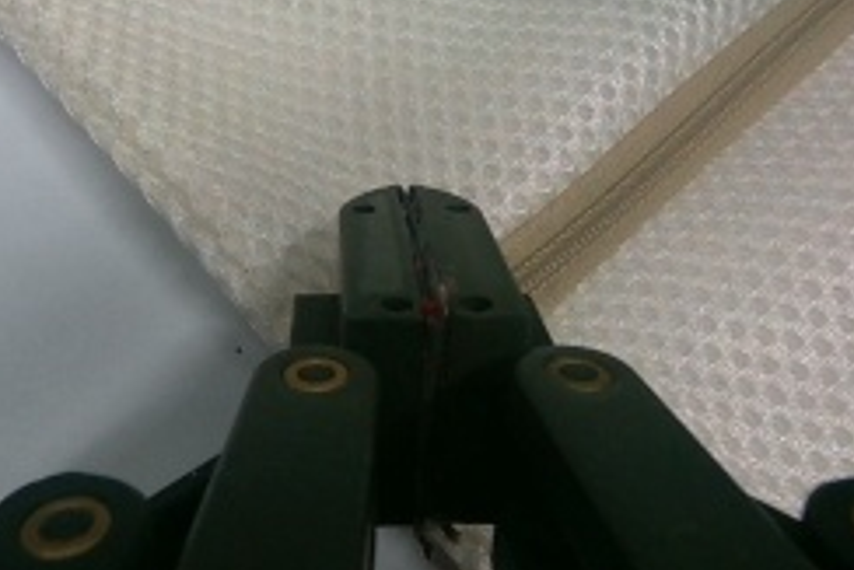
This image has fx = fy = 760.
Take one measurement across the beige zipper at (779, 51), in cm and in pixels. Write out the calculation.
True size ≈ 1.3 cm
Edge pixels: (756, 25), (802, 78)
Size in the image = √((802 − 756)² + (78 − 25)²) = 70 px
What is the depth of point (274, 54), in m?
0.118
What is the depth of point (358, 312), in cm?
7.5
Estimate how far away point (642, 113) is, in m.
0.121
